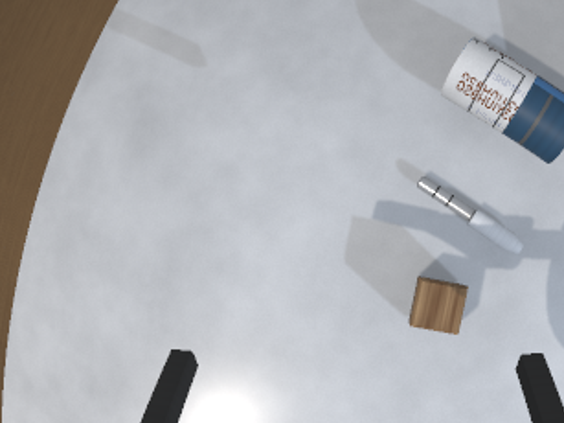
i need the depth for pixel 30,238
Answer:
10.2 inches
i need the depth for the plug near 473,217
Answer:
7.0 inches
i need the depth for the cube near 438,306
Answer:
6.5 inches
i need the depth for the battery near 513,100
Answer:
6.2 inches
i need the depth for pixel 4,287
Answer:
55.3 inches
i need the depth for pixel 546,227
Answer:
6.9 inches
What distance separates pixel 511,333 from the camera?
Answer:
6.8 inches
